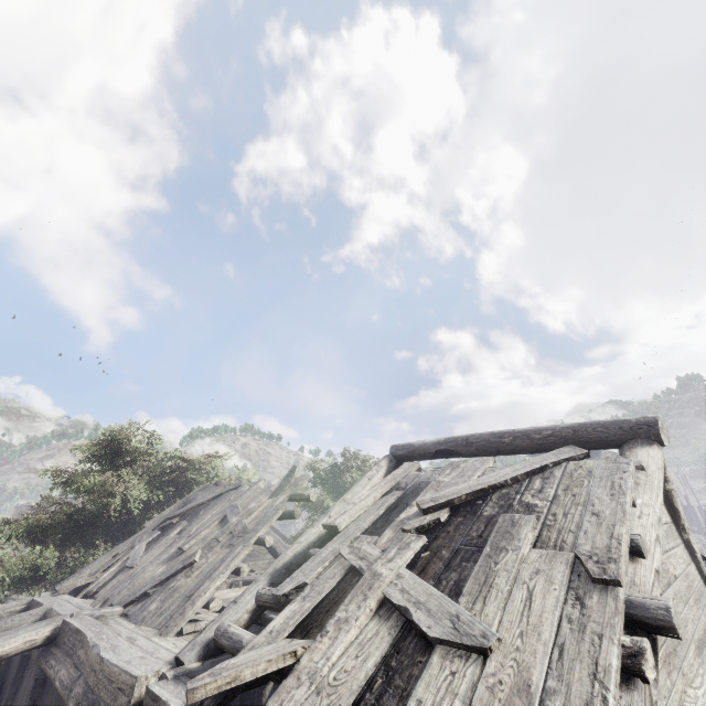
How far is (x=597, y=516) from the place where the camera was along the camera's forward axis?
3.57 metres

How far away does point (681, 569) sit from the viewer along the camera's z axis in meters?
4.81

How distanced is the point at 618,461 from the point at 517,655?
3.05 meters

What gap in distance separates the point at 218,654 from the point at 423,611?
324 cm

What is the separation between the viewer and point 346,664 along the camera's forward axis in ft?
9.63

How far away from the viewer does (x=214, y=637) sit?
4.14 metres

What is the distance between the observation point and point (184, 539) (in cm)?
967

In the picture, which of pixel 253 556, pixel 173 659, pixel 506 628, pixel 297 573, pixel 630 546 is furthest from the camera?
pixel 253 556

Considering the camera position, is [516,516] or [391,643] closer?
[391,643]

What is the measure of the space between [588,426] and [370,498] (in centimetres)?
363

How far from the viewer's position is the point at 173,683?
3924mm

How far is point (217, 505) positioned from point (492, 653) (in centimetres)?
1024

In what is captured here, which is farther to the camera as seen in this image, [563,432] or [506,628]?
[563,432]

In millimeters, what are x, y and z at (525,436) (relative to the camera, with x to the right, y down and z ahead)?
(2959, 1428, 6051)

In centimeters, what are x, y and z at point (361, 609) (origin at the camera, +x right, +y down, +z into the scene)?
(8, 249, 343)

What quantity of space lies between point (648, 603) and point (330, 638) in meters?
2.58

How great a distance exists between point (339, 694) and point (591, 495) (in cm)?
322

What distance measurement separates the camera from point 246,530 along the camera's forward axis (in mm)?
8289

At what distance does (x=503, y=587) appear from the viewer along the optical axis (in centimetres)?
306

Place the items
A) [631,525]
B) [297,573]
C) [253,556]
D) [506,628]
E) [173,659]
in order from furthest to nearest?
1. [253,556]
2. [173,659]
3. [297,573]
4. [631,525]
5. [506,628]

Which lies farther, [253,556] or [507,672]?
[253,556]

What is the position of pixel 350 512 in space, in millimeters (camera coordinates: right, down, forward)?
(-44, 2566, 5684)

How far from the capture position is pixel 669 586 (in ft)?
13.0
